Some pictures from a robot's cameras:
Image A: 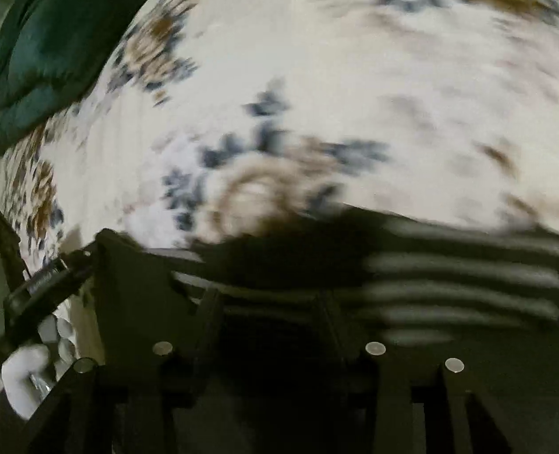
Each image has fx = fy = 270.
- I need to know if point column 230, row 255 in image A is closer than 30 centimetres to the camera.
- yes
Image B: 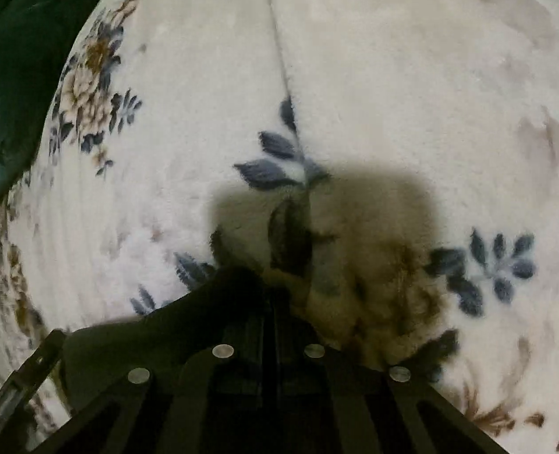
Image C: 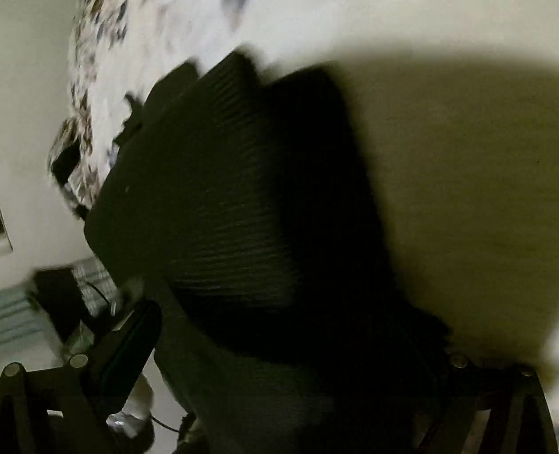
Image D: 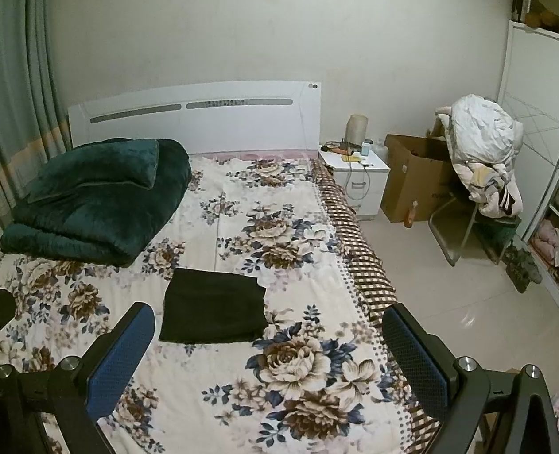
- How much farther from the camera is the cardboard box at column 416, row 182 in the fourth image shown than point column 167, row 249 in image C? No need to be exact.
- 158 centimetres
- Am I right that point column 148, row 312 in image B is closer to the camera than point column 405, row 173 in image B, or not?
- no
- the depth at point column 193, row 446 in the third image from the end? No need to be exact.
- 4 centimetres
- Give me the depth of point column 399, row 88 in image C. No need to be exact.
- 7 centimetres
